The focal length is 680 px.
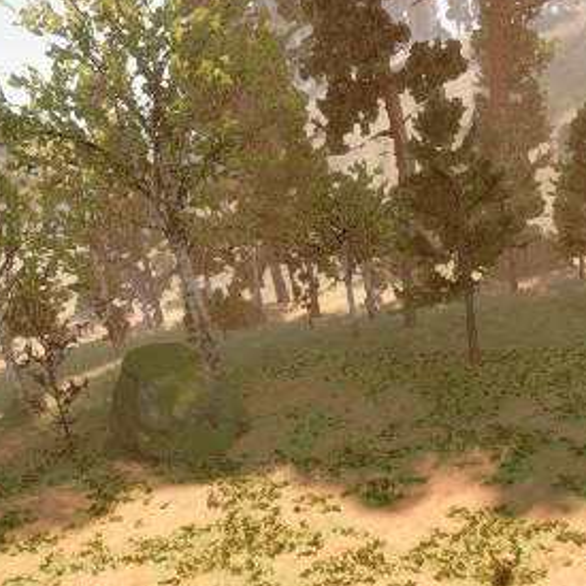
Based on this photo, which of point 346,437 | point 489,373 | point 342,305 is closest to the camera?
point 346,437

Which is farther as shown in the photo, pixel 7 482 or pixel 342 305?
pixel 342 305

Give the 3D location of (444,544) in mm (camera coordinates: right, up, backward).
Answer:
(4599, -7673, -19680)

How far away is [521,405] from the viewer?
3136 centimetres

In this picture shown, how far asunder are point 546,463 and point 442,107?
722 inches

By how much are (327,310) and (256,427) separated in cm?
2501

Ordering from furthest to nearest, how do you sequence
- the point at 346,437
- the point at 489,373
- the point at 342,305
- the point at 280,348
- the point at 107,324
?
the point at 342,305 > the point at 107,324 > the point at 280,348 > the point at 489,373 > the point at 346,437

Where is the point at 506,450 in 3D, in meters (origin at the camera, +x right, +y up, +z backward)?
(8.44, -6.33, -26.08)

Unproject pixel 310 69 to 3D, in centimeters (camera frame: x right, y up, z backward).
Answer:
(105, 1231, -4064)

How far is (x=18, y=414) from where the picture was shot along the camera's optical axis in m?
40.5

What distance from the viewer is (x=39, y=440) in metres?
37.3

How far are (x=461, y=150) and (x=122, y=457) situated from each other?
2282cm

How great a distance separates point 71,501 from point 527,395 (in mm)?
21245

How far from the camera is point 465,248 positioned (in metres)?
36.2

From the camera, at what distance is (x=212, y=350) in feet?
129

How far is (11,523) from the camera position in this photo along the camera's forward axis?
2511 cm

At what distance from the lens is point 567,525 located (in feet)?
63.4

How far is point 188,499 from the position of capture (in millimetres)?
25258

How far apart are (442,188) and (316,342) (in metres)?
12.2

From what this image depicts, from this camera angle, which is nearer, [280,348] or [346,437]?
[346,437]

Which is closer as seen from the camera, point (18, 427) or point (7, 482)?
point (7, 482)

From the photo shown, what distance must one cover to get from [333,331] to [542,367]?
14.0 m

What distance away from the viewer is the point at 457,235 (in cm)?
3610
